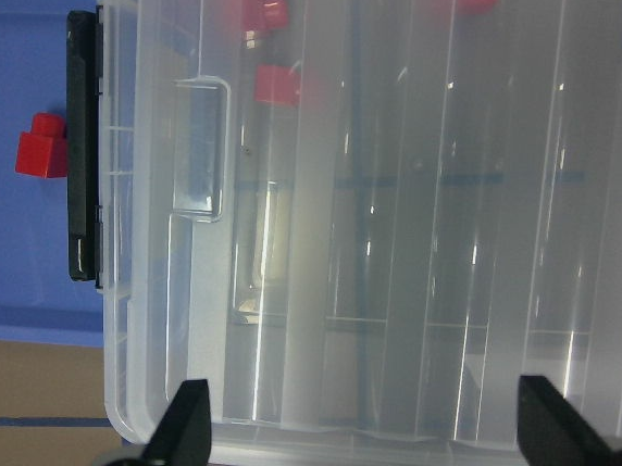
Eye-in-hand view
by how far is the red block at 41,153 above or below the gripper axis in the wrist cam image
Use centimetres.

up 7.2

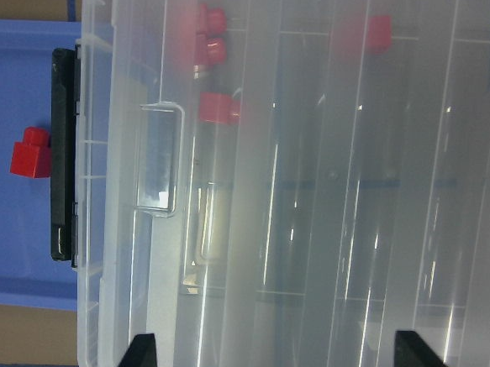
by how far is the red block at 32,153 above or below the gripper axis in the wrist cam image
Use centimetres.

up 7.9

